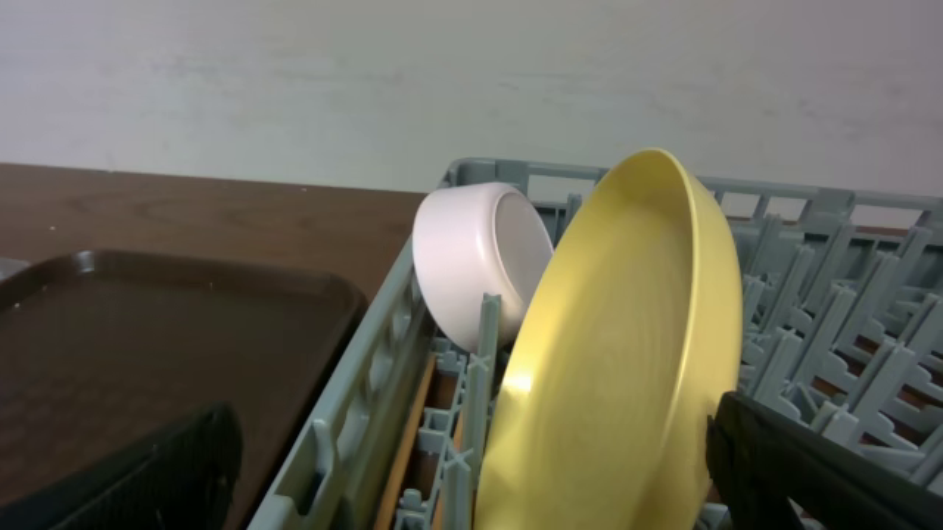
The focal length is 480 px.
<question>From the fingertips, how far forward (along the gripper axis) is the white bowl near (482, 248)?</question>
<answer>0.186 meters</answer>
<question>How far must the arm move sideways so the gripper is aligned with the plate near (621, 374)?</question>
<answer>Right: 0.065 meters</answer>
<question>Sideways distance, fingertips to the white bowl?</question>
<answer>Right: 0.008 meters</answer>
<question>How far to go forward till I'm level with the plate?</question>
<answer>0.094 meters</answer>
